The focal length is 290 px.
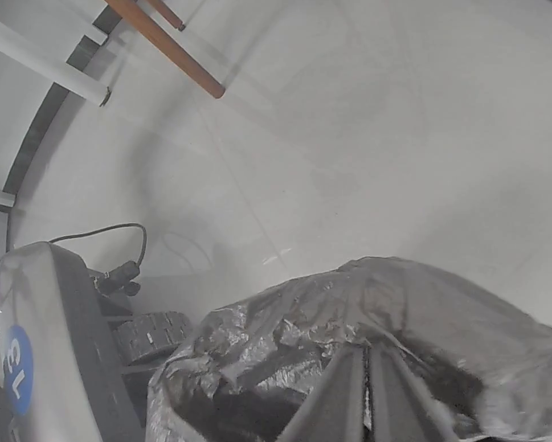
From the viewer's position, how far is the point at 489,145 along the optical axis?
0.257 m

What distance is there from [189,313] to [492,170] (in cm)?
46.6

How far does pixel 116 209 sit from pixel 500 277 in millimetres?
740

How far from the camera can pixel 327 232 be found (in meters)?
0.356

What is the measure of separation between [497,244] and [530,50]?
25.3 cm

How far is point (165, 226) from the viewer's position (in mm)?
547

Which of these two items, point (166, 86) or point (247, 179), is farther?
point (166, 86)

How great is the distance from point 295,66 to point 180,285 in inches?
15.71

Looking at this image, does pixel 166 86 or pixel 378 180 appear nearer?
pixel 378 180

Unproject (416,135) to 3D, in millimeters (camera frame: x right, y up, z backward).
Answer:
(162, 100, -310)

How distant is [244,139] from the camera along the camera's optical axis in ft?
1.556

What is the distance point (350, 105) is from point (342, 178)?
0.105 m

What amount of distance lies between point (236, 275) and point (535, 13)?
0.555 m

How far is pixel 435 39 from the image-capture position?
1.028ft

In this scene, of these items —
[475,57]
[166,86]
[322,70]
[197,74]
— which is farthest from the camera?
[166,86]

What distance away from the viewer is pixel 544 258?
8.27 inches

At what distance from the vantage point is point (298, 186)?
0.394 metres

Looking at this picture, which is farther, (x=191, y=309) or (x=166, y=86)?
(x=166, y=86)

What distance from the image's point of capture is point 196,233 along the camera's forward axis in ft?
1.614

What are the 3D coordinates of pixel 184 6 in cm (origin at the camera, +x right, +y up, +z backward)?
(-31.0, 61.6, -76.3)

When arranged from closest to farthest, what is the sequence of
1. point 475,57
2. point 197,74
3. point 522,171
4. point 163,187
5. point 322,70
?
1. point 522,171
2. point 475,57
3. point 322,70
4. point 197,74
5. point 163,187

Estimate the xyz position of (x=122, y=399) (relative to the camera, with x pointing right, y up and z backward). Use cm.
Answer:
(-17.7, -19.4, -30.0)

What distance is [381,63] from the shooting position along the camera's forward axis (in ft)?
1.166
